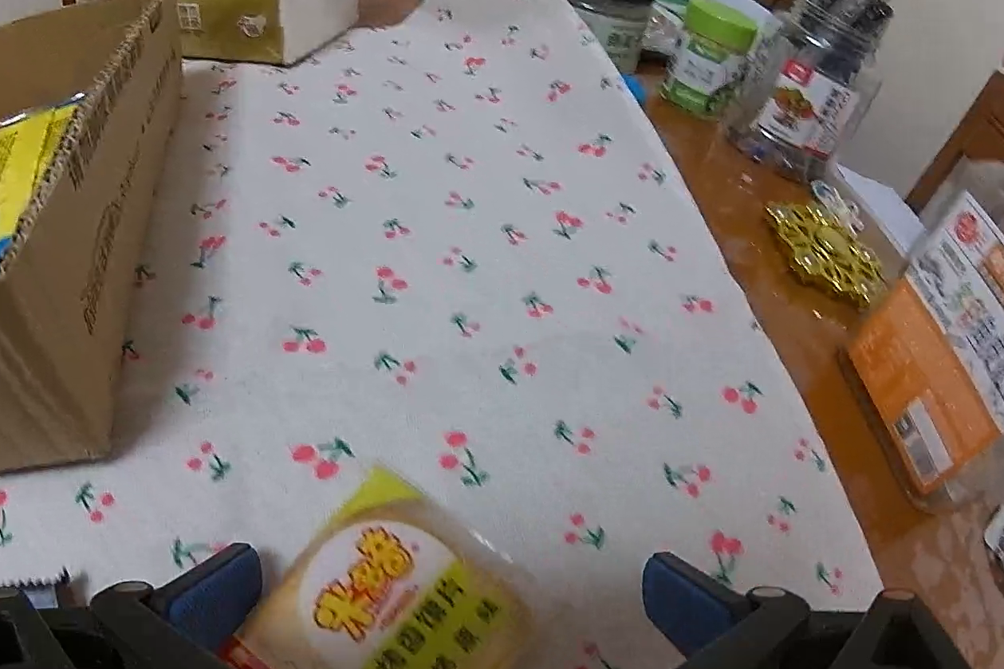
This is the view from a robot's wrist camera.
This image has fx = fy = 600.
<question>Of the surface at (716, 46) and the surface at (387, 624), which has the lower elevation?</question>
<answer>surface at (387, 624)</answer>
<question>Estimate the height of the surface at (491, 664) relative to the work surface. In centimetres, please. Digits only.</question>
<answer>1.8</answer>
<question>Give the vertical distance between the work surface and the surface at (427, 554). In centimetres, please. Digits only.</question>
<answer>2.0</answer>
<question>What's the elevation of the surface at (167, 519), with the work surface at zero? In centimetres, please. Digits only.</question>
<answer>0.0</answer>
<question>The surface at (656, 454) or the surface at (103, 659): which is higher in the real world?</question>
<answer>surface at (103, 659)</answer>
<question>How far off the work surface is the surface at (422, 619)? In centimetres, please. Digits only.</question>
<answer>2.0</answer>
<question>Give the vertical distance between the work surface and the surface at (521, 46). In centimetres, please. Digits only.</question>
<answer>2.3</answer>
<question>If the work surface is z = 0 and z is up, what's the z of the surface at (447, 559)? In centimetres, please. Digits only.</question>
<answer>1.9</answer>
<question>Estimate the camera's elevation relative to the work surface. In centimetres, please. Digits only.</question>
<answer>15.6</answer>
